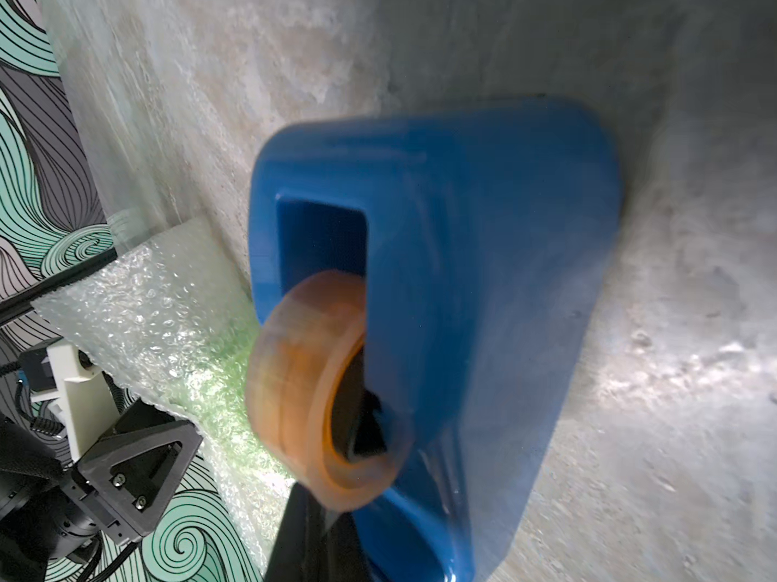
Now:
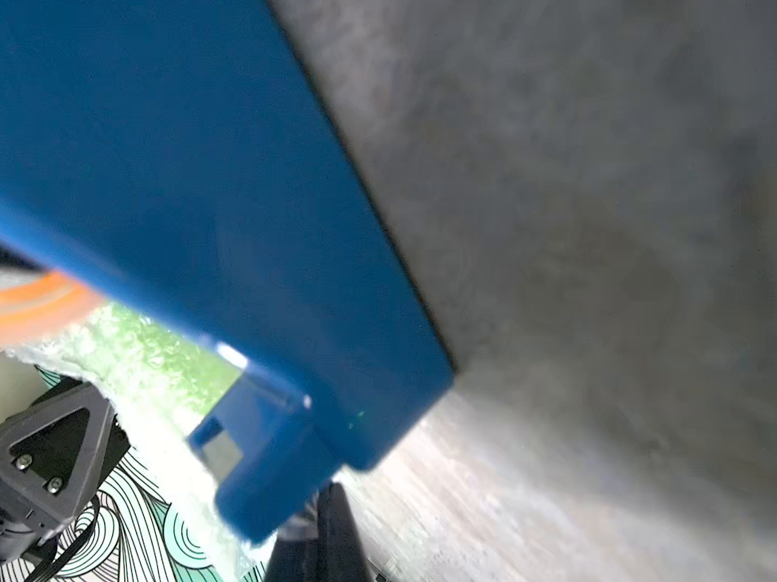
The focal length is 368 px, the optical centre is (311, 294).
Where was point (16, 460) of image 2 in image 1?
[113, 478]
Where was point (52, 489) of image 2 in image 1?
[139, 505]
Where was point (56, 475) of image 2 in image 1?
[142, 493]
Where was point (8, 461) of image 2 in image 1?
[107, 479]
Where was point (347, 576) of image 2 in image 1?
on the gripper
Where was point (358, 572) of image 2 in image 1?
on the gripper
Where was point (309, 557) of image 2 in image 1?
on the gripper
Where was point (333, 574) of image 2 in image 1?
on the gripper
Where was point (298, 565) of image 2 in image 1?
on the gripper
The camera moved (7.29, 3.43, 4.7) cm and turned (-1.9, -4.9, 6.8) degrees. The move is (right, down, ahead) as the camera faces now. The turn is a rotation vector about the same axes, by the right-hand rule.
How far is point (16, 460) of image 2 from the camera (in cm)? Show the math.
In image 1: (113, 478)
Lens distortion: small, but non-square pixels can throw off triangulation
Estimated depth ≈ 21.1 cm
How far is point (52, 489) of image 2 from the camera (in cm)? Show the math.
In image 1: (139, 505)
Lens distortion: small, but non-square pixels can throw off triangulation
Estimated depth ≈ 21.6 cm
